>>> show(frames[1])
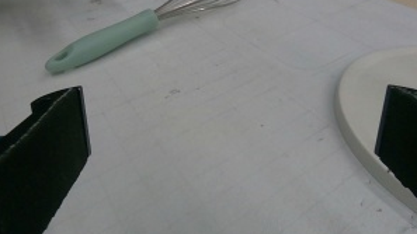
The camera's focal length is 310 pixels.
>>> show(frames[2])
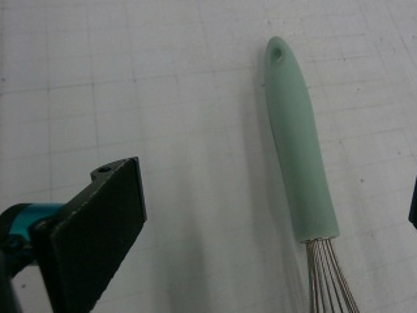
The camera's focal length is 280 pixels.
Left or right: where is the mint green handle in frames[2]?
right
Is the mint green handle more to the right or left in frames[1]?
left
